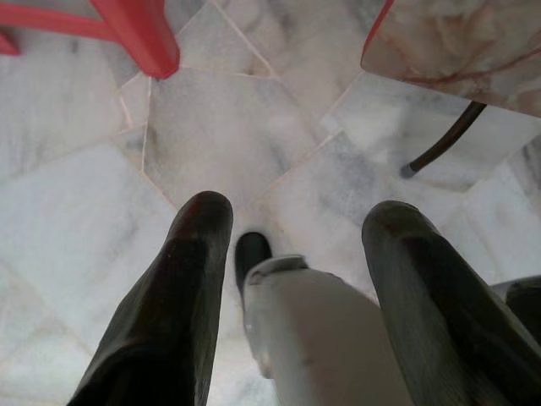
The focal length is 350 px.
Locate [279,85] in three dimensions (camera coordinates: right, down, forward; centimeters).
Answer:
(1.5, -22.5, 67.3)

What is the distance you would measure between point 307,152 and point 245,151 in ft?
0.391

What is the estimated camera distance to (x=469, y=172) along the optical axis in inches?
27.24

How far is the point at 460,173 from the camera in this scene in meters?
0.690

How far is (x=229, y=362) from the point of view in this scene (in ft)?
2.095

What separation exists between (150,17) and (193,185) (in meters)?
0.284

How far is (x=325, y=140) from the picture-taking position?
673mm

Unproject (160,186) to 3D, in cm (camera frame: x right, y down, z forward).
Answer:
(-21.0, -2.8, 64.9)

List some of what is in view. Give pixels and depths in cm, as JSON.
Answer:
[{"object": "tiled floor", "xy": [211, 136], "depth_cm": 65.9}]

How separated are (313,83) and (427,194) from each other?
0.316 m

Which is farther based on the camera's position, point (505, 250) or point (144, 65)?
point (505, 250)

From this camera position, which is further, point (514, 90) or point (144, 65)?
point (144, 65)

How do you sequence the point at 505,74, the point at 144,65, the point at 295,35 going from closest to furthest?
the point at 505,74, the point at 144,65, the point at 295,35

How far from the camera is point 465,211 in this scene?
688mm

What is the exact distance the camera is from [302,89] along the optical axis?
0.675 meters

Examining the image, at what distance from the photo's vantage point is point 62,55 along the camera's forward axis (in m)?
0.652

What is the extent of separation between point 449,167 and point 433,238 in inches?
27.35

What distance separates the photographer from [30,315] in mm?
632
